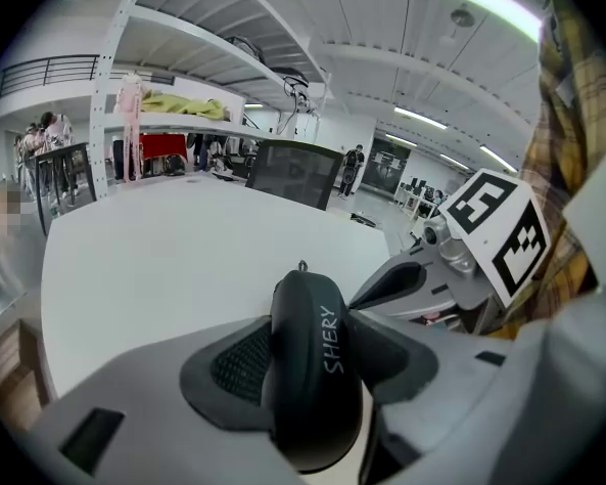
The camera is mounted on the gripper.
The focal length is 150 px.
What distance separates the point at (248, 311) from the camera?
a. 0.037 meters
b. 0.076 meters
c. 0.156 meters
c. 0.156 meters
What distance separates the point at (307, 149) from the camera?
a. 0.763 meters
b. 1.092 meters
a. 0.763 meters
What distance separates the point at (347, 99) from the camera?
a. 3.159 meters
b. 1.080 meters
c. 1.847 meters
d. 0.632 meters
a. 3.159 meters
